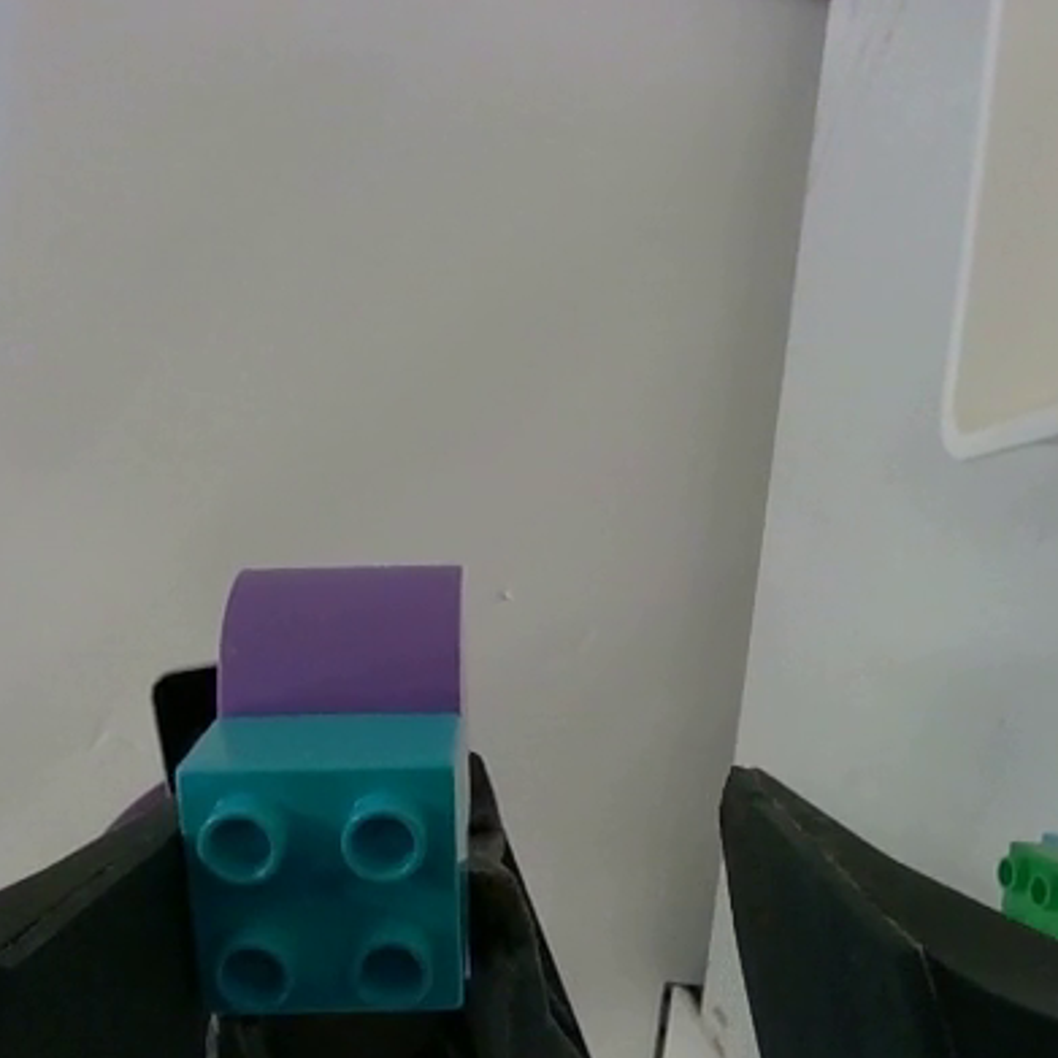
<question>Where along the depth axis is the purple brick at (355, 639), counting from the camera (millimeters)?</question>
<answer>141 millimeters.</answer>
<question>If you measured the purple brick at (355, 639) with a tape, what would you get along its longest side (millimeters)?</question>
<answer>31 millimeters.</answer>
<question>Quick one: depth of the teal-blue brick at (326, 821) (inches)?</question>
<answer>4.7 inches.</answer>
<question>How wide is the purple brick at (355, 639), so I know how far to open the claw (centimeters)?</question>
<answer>2.0 centimeters.</answer>
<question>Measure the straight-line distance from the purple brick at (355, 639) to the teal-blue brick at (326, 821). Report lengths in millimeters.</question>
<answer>29 millimeters.</answer>
